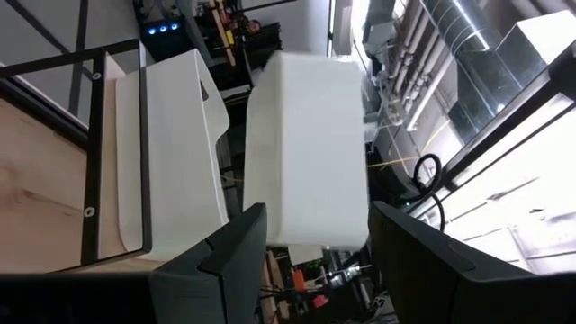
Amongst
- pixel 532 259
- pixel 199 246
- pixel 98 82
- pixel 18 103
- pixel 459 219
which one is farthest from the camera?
pixel 459 219

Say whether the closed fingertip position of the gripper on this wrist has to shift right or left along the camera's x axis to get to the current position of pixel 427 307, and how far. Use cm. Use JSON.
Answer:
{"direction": "right", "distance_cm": 2.2}

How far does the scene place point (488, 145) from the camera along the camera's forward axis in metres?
1.886

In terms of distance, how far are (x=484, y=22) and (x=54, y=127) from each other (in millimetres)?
2874

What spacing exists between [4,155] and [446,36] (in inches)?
119.22

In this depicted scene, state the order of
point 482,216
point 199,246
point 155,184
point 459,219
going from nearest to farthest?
point 199,246 < point 155,184 < point 482,216 < point 459,219

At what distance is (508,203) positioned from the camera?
9.368 feet

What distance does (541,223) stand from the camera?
2.514m

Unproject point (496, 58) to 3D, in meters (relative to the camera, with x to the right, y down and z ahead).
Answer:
(1.460, -0.754, 2.050)

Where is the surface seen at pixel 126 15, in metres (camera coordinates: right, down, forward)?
(-1.690, -1.533, 2.963)

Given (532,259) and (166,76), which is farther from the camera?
(532,259)

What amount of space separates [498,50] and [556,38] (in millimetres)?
311

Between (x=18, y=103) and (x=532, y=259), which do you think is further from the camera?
(x=532, y=259)

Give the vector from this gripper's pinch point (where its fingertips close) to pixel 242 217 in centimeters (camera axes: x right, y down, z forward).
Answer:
(-2.5, -0.3, -1.8)

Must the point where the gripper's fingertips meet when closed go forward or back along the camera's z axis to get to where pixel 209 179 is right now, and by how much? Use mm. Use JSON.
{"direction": "forward", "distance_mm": 117}

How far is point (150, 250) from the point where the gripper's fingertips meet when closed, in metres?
0.151

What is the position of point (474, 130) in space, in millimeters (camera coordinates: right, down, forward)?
(1523, -282, 2396)

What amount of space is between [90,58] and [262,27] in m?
4.541

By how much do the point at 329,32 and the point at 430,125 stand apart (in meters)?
2.255

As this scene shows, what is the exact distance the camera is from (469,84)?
2374 mm

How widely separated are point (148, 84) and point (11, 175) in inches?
7.57

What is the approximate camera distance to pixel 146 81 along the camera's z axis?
26.5cm

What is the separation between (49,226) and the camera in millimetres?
339

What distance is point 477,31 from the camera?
225.5cm

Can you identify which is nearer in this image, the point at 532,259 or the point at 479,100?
the point at 479,100

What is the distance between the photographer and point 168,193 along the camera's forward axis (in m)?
0.223

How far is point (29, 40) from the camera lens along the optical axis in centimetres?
154.3
